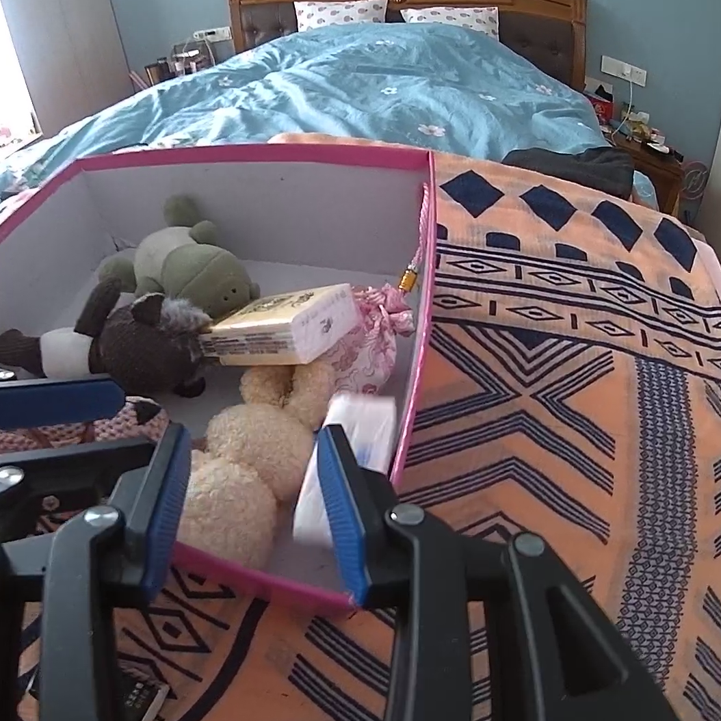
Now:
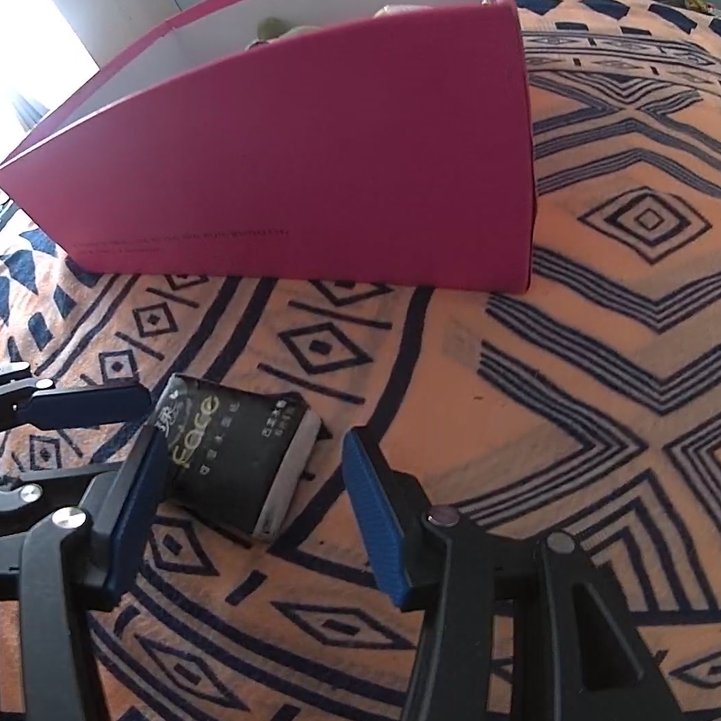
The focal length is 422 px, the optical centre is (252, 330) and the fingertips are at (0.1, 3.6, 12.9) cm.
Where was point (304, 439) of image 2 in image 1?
[157, 701]
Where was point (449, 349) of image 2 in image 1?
[270, 656]
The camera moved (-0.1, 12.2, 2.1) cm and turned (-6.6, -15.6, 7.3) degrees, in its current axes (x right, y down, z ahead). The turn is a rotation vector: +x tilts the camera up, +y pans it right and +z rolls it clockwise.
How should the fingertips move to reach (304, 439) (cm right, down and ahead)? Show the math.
Match in image 1: (157, 701)
Lens distortion: too large to triangulate
Depth ≈ 13.3 cm
Right of the camera = (x − centre x) × depth / focal length = (304 − 252) × 13.3 / 422 = 1.6 cm
Down from the camera = (y − centre y) × depth / focal length = (439 − 330) × 13.3 / 422 = 3.4 cm
From the fingertips = (right, down, depth) − fingertips = (1.6, 3.4, 13.3) − (0.1, 3.6, 12.9) = (1.5, -0.2, 0.4) cm
Between the fingers? yes
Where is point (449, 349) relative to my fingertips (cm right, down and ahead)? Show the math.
Match in image 1: (270, 656)
Lens distortion: too large to triangulate
Depth ≈ 13.7 cm
Right of the camera ≈ 6.9 cm
Down from the camera ≈ 0.7 cm
From the fingertips = (right, down, depth) − fingertips = (6.9, 0.7, 13.7) − (0.1, 3.6, 12.9) = (6.8, -2.9, 0.8) cm
Between the fingers? no
